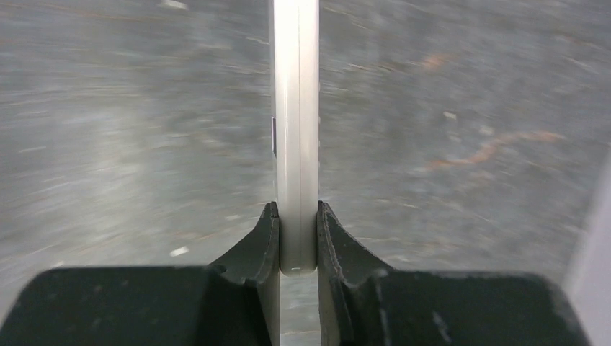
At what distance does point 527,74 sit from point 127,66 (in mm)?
390

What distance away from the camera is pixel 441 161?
1.058 feet

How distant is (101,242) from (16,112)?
0.369 ft

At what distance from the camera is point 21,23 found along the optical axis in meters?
0.21

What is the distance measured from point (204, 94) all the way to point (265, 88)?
50 mm

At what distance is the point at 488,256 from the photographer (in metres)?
0.36

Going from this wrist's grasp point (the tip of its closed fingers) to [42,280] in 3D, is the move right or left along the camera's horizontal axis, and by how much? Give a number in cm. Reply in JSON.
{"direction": "left", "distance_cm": 2.7}

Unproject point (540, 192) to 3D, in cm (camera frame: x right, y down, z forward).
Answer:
(28.0, 2.2, 36.6)

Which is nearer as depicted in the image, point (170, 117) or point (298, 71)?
point (298, 71)

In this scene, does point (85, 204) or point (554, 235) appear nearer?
point (85, 204)

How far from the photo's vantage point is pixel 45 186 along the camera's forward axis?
23.4cm

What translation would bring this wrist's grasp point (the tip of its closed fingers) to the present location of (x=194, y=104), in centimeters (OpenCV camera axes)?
(-8.7, -7.3, 10.2)

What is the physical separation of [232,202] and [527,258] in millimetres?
362

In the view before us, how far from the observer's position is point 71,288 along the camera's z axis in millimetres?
33

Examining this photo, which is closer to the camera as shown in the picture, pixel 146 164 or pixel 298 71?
pixel 298 71

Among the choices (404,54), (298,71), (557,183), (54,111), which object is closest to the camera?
(298,71)

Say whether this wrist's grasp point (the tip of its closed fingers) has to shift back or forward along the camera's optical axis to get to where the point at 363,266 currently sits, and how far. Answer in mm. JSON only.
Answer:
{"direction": "back", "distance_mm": 74}

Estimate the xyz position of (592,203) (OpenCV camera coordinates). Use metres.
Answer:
(0.367, 0.038, 0.392)

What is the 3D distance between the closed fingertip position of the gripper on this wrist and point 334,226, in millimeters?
43

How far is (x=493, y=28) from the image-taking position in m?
0.31

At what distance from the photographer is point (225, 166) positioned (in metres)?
0.27

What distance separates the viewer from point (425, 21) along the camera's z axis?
0.960 feet

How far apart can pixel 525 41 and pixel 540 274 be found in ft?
0.93

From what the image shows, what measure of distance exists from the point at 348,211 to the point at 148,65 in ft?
0.70

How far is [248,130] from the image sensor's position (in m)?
0.27

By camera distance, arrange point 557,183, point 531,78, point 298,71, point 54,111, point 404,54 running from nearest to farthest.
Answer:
point 298,71, point 54,111, point 404,54, point 531,78, point 557,183

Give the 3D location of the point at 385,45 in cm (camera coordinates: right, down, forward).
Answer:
(7.6, -11.8, 28.6)
